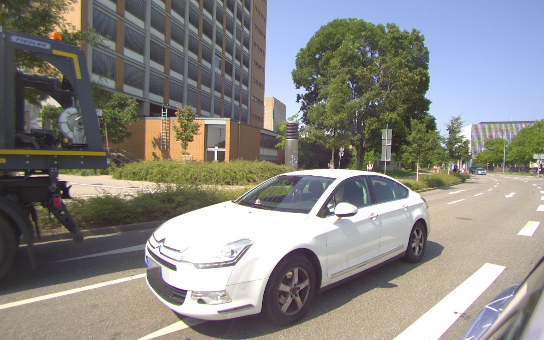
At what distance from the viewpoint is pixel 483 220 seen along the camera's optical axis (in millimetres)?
8067

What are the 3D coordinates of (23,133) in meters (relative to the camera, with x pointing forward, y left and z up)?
(5.10, 4.45, 0.59)

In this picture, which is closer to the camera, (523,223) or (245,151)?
(523,223)

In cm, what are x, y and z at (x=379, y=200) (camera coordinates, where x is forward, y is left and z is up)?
(393, -156, -46)

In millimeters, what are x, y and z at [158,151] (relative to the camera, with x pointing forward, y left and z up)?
(26751, 10453, 1382)

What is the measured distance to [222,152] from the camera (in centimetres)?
2927

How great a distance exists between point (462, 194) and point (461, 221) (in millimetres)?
10152

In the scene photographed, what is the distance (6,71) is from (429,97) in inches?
1375

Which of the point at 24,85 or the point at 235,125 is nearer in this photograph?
the point at 24,85

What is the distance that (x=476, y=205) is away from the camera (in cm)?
1156

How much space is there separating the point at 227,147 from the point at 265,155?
8174 millimetres

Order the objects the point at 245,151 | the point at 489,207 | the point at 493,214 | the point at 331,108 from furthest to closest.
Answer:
the point at 245,151 > the point at 331,108 > the point at 489,207 > the point at 493,214

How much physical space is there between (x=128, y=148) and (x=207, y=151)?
26.6 feet

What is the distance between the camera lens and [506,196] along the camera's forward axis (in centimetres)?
1551

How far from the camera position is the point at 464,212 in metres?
9.62

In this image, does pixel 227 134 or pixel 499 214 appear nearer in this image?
pixel 499 214

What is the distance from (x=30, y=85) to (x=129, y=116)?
1916cm

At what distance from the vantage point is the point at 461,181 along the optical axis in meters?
29.0

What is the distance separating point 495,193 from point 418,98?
49.5 feet

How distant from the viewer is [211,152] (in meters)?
27.0

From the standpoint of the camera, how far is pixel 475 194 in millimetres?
16449

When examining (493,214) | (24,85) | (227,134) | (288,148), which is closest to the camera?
(24,85)

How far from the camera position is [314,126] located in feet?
42.8
